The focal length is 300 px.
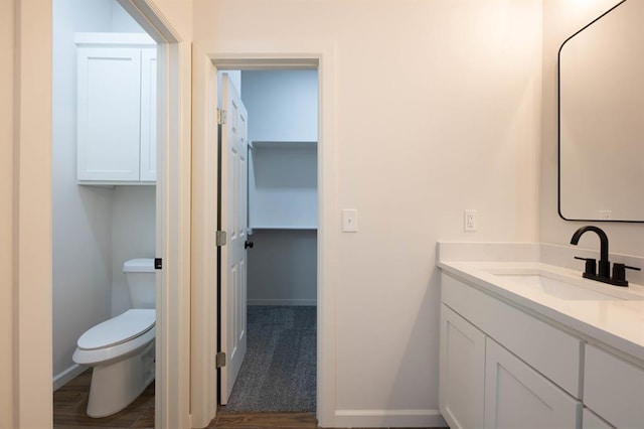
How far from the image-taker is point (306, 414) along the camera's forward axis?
1.70 metres

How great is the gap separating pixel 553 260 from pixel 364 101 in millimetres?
1251

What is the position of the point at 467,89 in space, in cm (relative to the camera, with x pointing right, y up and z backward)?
(77, 66, -159)

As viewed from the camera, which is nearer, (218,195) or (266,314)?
(218,195)

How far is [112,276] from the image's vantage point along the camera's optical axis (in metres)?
2.30

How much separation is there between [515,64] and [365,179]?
3.28 ft

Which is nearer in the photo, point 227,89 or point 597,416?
point 597,416

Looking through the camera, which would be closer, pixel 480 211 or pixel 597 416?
pixel 597 416

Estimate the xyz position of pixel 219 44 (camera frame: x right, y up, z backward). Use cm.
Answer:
(-53, 88, -156)

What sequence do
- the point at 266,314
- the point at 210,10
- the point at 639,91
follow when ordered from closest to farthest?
the point at 639,91
the point at 210,10
the point at 266,314

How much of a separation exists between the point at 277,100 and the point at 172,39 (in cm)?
205

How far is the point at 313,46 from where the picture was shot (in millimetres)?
1562

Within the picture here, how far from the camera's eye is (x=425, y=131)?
160 cm

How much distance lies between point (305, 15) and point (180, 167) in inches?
40.1

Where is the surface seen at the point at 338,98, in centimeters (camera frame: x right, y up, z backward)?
(9, 61, -158)

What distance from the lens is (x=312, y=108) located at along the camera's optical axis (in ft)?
11.3

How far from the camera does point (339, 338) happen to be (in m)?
1.60

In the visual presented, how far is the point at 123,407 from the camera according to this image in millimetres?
1743

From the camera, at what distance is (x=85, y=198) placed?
209 centimetres

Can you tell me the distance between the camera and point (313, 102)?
3455 millimetres

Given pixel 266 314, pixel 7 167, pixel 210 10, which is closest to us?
pixel 7 167

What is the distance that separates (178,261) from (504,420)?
1.48 metres

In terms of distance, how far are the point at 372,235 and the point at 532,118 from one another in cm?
105
